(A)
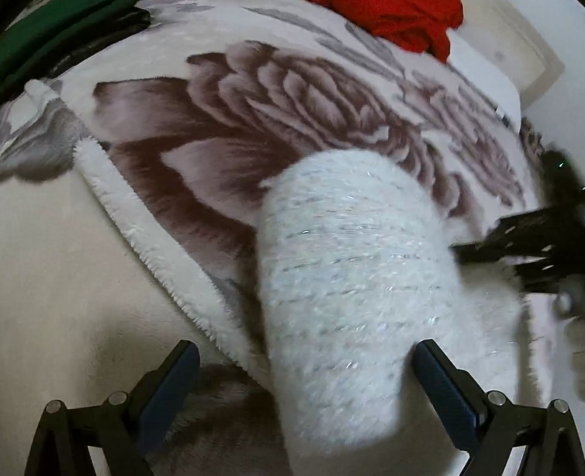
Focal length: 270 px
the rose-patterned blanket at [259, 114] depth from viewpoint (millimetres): 264
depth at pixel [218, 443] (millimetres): 134
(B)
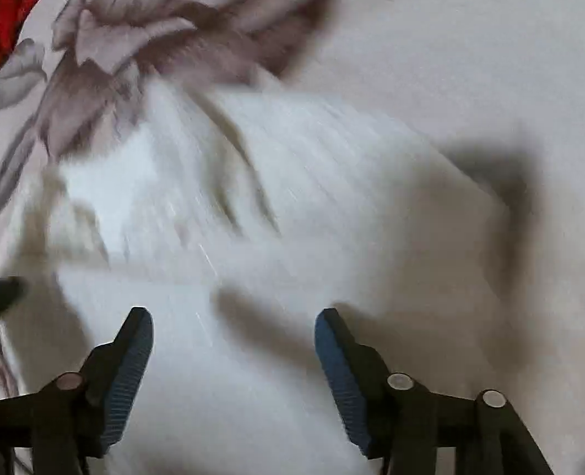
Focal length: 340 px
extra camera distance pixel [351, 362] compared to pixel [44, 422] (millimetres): 38
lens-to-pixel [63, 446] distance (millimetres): 49
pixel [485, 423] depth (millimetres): 64
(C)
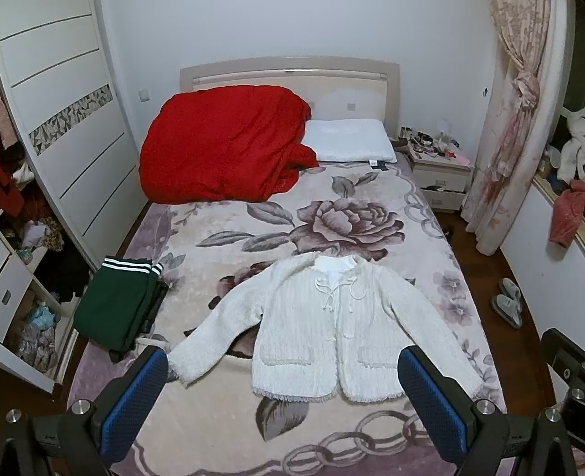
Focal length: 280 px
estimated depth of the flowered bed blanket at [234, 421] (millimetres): 674
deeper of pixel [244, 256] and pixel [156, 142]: pixel [156, 142]
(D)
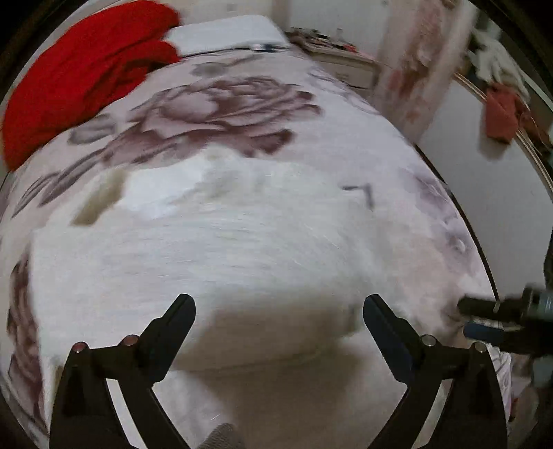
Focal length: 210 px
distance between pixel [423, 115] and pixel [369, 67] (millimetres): 512
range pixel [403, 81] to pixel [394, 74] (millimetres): 102
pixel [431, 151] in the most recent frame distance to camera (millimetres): 1122
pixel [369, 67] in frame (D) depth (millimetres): 1047
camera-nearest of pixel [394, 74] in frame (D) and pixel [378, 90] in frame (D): pixel [394, 74] in frame (D)
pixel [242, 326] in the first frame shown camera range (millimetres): 167
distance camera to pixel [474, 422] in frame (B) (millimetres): 67
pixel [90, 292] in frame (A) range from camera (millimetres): 143
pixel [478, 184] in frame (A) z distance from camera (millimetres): 421
